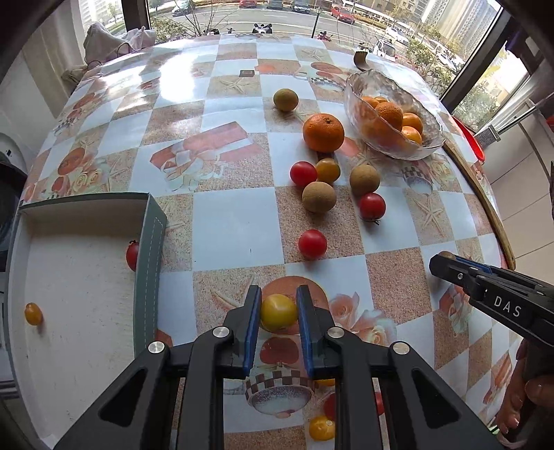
Figure out whether the point at (279, 176) or the point at (226, 402) is nearer the camera. It's the point at (226, 402).
depth from camera for the point at (201, 108)
No need to be exact. Roughly 0.19 m.
Out of the point at (298, 258) and the point at (339, 149), which is closer in? Closer: the point at (298, 258)
please estimate depth for the table at (235, 224)
No need to be exact. Approximately 0.16 m.
